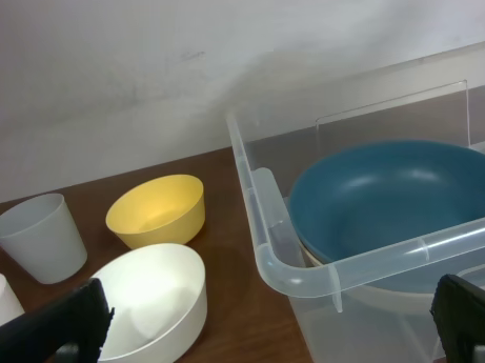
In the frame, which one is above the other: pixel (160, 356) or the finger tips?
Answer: The finger tips appear above pixel (160, 356) in the frame.
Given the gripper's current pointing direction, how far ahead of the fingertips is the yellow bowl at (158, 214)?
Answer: 0.307 m from the fingertips.
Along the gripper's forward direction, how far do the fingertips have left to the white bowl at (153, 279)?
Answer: Approx. 0.188 m.
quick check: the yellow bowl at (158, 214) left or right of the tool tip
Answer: Left, I think.
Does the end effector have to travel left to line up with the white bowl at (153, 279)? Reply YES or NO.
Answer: YES
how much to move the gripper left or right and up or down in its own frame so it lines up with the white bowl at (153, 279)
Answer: The in-plane displacement from the gripper axis to the white bowl at (153, 279) amounts to 0.121 m to the left and 0.171 m down.
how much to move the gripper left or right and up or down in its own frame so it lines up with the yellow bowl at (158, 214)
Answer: Shift 0.153 m to the left and 0.171 m down.
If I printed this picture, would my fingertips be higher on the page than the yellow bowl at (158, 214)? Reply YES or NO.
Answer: NO.
